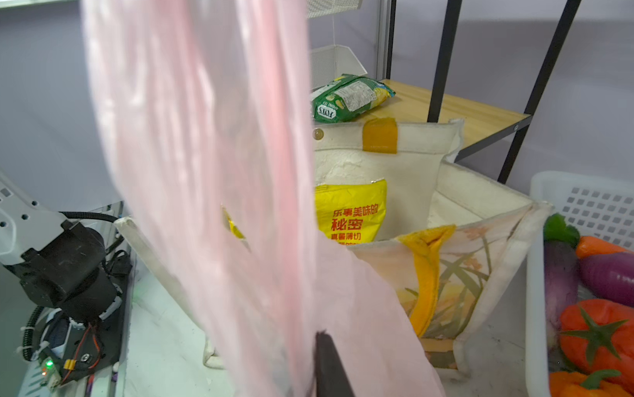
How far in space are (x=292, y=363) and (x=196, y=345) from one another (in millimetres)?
338

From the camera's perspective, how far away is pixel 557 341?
29.1 centimetres

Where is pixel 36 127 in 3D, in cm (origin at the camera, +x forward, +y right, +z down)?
(49.2, -56.5, -13.3)

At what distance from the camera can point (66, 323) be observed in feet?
1.27

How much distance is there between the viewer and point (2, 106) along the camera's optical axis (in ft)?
1.49

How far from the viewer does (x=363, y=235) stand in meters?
0.28

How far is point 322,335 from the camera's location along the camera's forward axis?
0.293 ft

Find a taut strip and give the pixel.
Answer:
(199, 136)

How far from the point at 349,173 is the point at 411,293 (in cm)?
16.2

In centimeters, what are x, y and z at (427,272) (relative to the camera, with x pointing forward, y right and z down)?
(18.8, 7.8, 5.0)

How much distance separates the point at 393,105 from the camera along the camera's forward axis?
0.46 m

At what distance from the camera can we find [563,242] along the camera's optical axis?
1.219 ft

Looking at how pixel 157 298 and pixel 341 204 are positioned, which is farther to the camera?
pixel 157 298

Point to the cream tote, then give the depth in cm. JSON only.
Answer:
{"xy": [400, 156], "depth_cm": 29.2}

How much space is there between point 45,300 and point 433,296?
447mm

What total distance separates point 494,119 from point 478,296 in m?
0.25

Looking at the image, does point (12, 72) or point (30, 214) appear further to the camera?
point (12, 72)

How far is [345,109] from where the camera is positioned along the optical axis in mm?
413

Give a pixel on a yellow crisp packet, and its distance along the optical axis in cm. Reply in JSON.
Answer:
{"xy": [352, 212], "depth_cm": 26.7}

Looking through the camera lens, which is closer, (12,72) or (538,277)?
(538,277)
